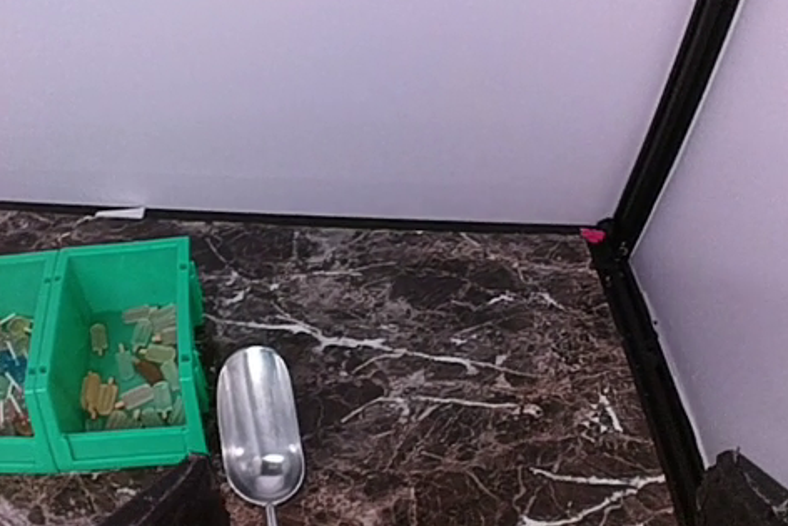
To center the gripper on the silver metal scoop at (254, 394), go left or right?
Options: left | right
left
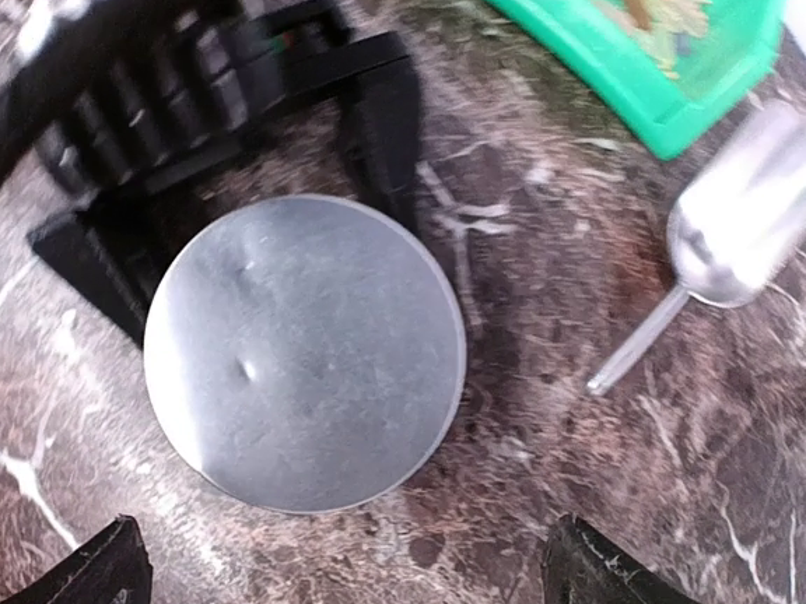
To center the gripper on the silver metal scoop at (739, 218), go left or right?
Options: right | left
right
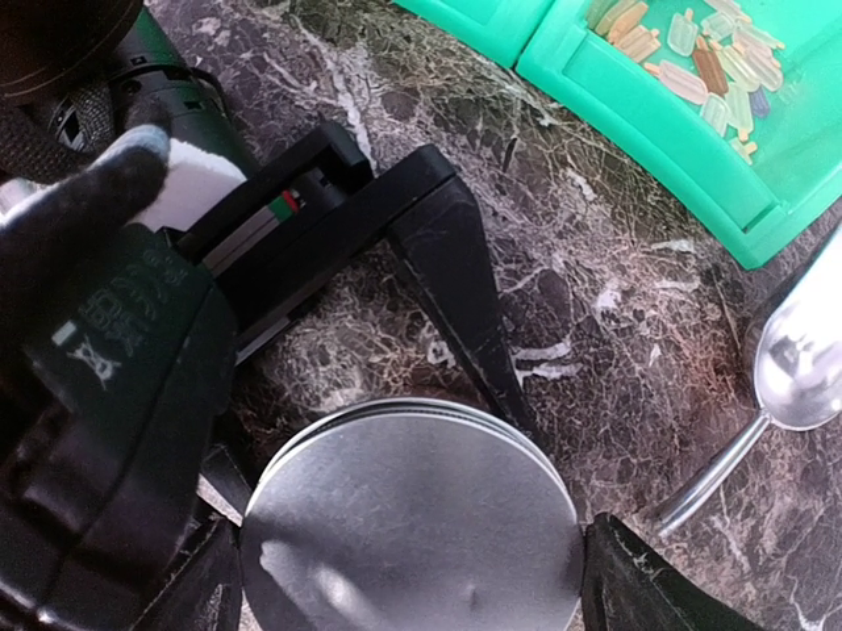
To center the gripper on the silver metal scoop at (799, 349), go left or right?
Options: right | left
right
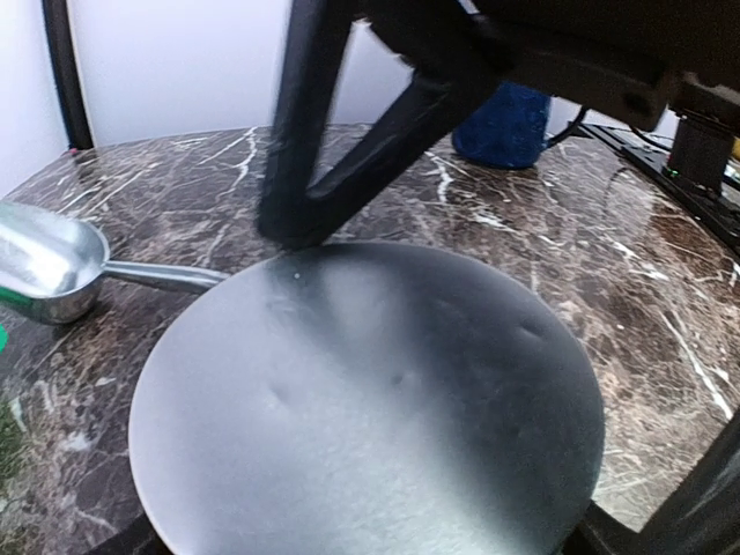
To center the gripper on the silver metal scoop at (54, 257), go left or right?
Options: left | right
left
